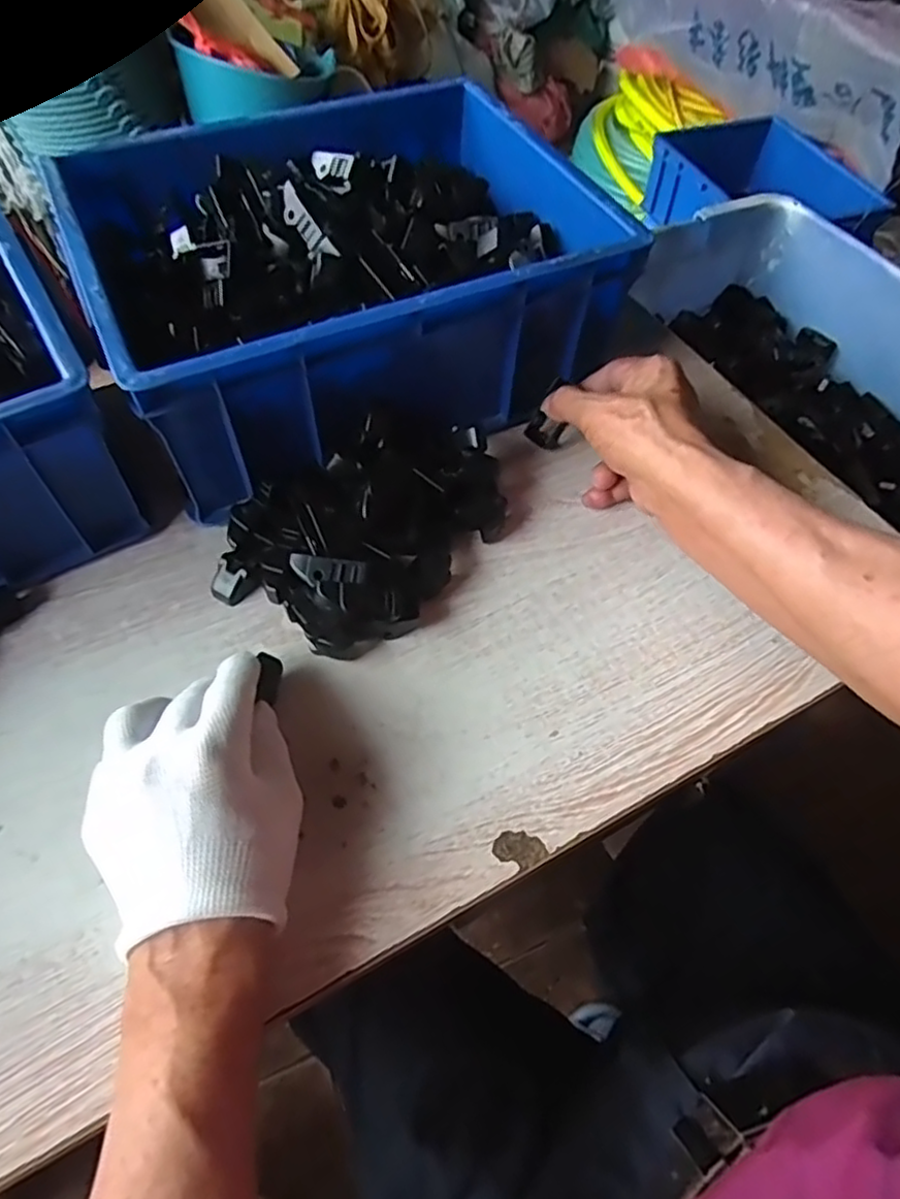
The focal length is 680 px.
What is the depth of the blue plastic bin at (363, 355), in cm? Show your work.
Endpoints: (119, 386), (634, 220)
Real span: about 39.3 cm
Span in pixels = sqrt((634 - 119)^2 + (386 - 220)^2) = 541 px
Depth = focal length * real span / span in pixels = 680 * 39.3 / 541 = 49.4 cm
